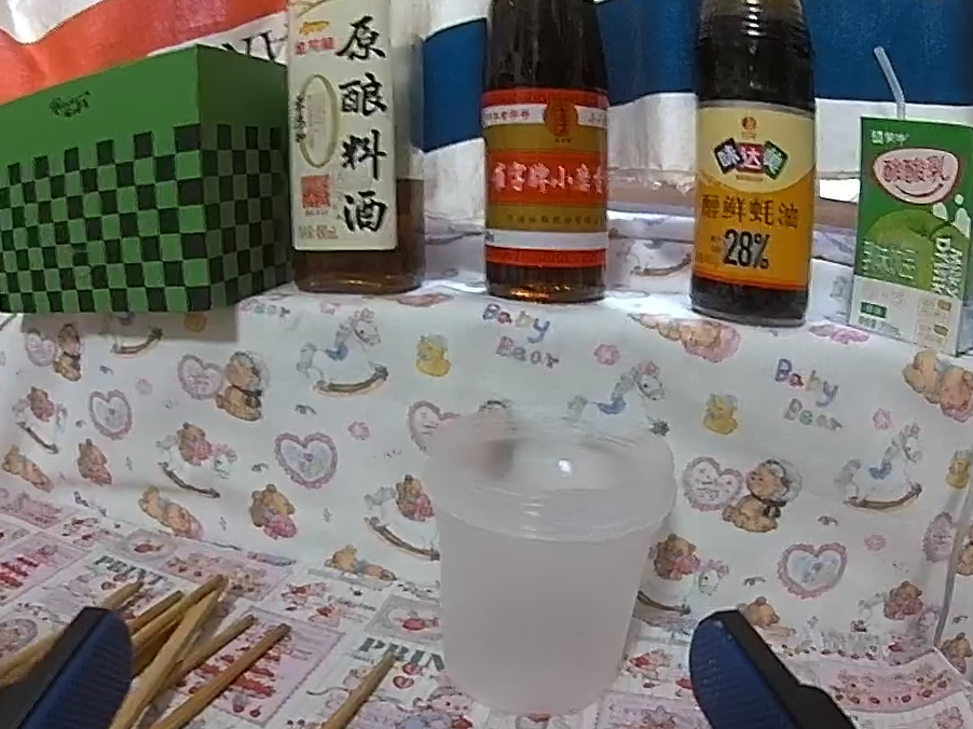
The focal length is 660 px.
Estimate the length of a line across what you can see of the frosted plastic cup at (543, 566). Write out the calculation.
Real size ≈ 7.6 cm
Edge pixels: (440, 550), (639, 582)
Size in the image = √((639 − 440)² + (582 − 550)²) = 202 px
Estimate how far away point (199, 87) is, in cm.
27.0
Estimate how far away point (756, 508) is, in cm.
27.8
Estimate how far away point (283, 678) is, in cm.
26.9
